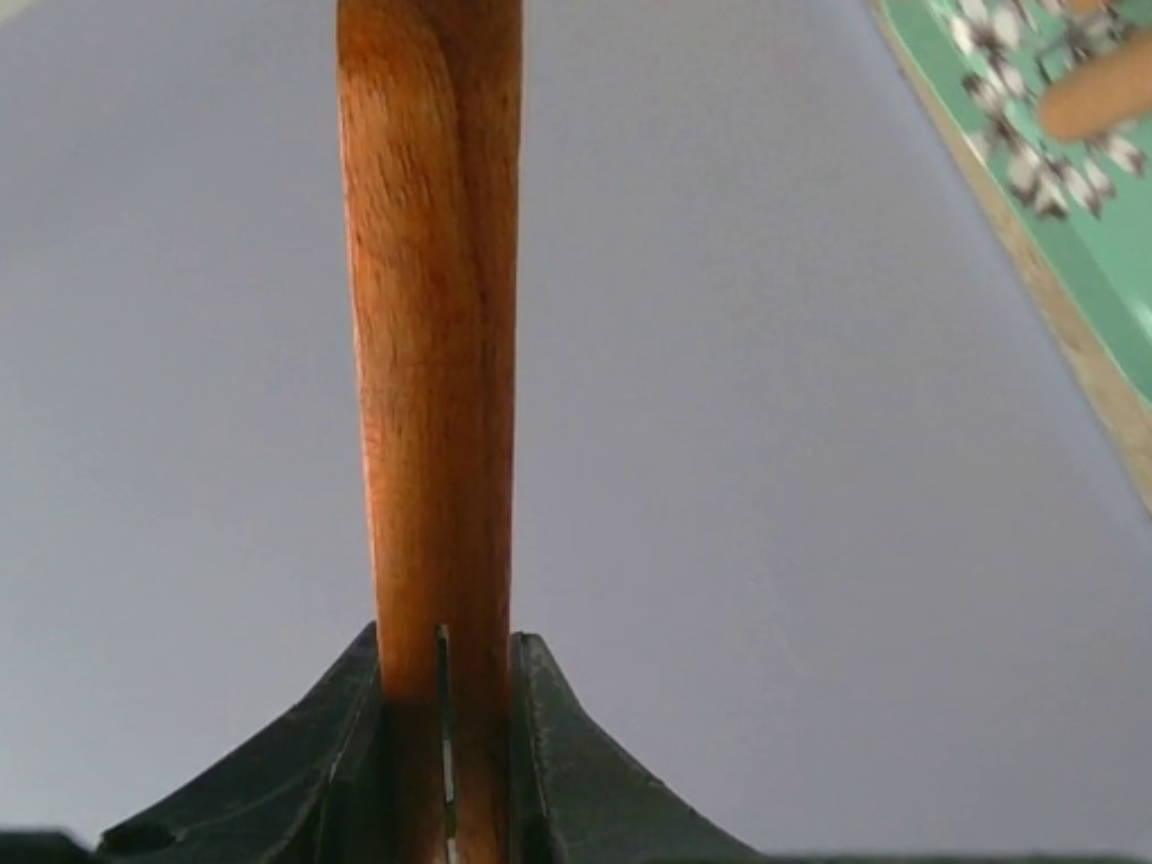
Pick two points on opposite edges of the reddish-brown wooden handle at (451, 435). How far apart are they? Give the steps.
Actual size ≈ 1.4 cm
Edges: (364, 435), (512, 435)
Size in the image = 512 - 364 = 148 px
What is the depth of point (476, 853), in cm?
11.4
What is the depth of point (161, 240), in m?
0.574
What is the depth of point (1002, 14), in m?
0.464
